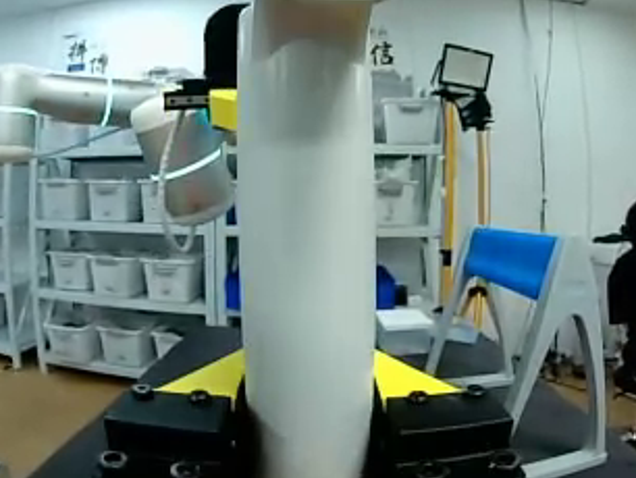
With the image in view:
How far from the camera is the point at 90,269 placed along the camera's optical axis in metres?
2.318

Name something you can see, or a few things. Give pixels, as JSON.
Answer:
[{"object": "pipette", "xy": [308, 312]}]

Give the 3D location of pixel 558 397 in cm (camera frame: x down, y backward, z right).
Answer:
(25.5, -57.6, 36.9)

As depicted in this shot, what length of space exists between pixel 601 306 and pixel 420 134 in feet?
6.267

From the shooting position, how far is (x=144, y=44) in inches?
105.20

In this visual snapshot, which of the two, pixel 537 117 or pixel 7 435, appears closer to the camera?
pixel 7 435

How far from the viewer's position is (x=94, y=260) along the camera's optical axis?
224.8 centimetres

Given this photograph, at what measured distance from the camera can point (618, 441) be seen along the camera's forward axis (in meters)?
0.411

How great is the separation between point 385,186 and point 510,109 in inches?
49.01

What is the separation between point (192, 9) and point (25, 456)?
112.34 inches

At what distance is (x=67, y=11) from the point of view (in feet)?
8.735

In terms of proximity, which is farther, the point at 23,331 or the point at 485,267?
the point at 23,331

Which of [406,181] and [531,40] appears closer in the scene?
[406,181]

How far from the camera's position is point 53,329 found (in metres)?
2.214

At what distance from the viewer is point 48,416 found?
69.61 inches

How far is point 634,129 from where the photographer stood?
2.642 metres

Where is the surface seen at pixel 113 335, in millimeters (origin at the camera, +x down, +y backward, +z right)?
(577, -2286, -1165)

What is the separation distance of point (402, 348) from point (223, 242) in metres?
1.518
